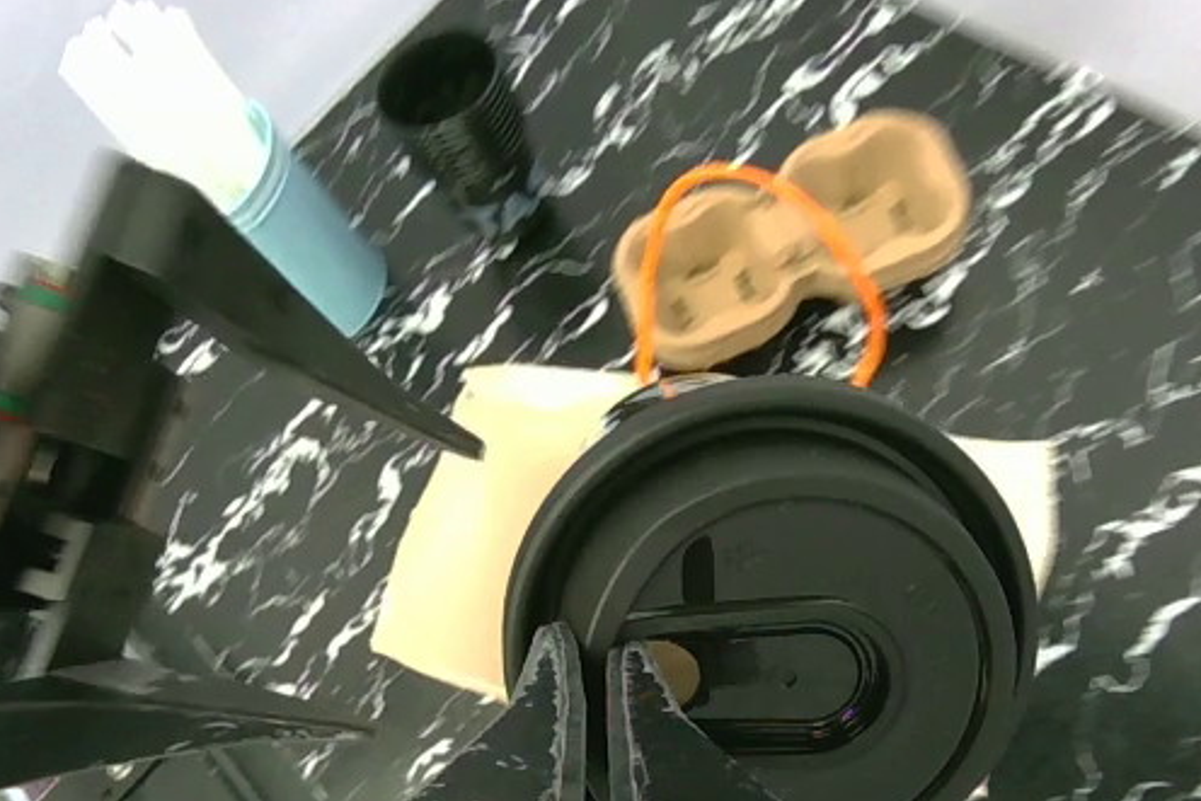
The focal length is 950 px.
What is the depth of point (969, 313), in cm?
60.9
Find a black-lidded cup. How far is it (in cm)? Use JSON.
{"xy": [446, 95], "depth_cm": 64.2}
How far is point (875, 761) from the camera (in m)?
0.15
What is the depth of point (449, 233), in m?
0.74
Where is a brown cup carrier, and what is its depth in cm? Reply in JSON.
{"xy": [742, 262], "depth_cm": 62.7}
